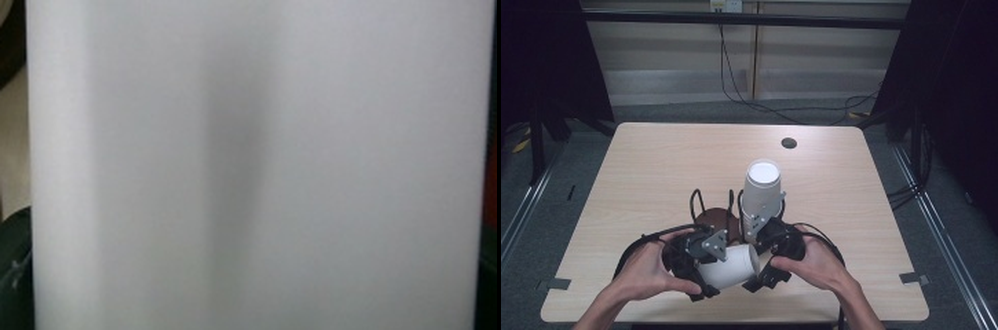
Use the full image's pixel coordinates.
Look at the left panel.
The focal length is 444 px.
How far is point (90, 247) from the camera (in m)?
0.056
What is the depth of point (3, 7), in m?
0.176
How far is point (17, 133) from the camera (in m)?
0.187
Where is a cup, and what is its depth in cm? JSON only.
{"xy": [259, 196], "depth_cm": 5.0}
